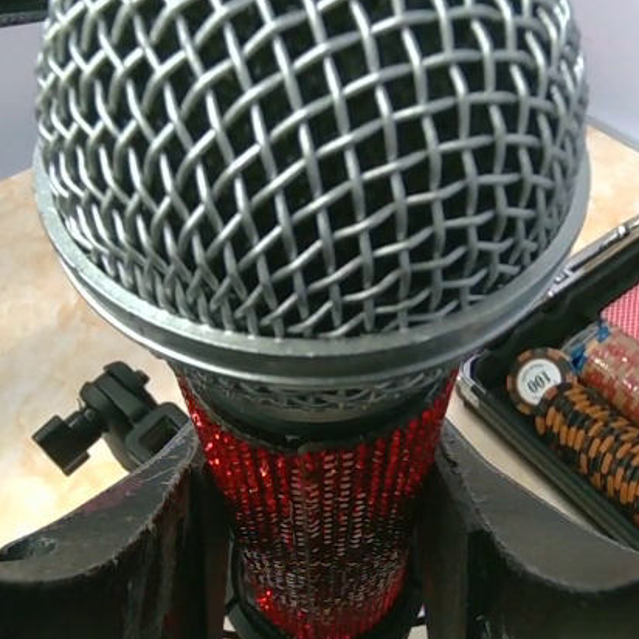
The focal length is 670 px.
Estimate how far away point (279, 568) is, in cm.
11.6
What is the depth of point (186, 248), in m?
0.06
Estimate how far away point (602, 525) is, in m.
0.33
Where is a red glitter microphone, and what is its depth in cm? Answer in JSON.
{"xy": [312, 163], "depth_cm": 5.8}
